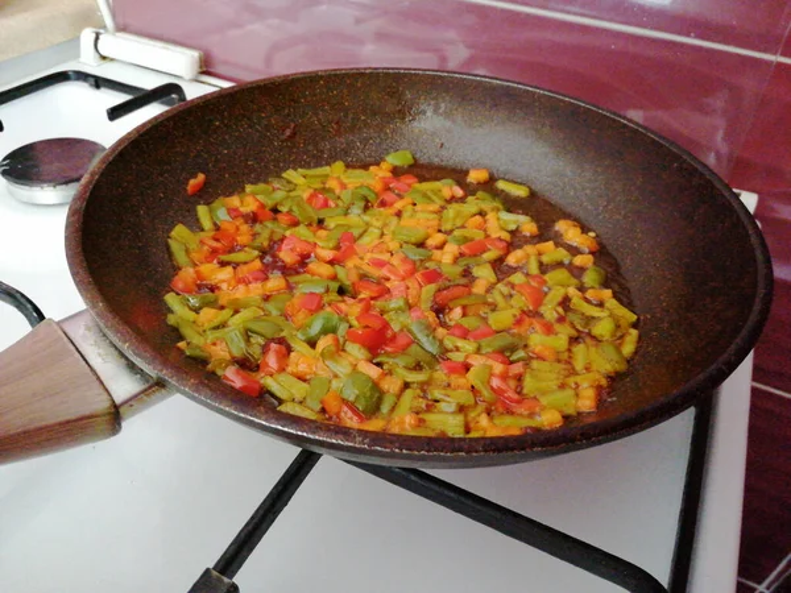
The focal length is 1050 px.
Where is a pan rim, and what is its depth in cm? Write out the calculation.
Position in the image: (393, 442)
Endpoints: (82, 294), (746, 352)
Apparent span = √((746 − 82)² + (352 − 294)²) = 667 px
Actual span ≈ 26.0 cm
Depth = focal length × actual span ÷ apparent span = 1050 × 26.0 ÷ 667 = 40.9 cm
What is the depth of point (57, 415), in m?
0.43
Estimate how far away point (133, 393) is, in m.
0.44
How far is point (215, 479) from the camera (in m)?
0.49
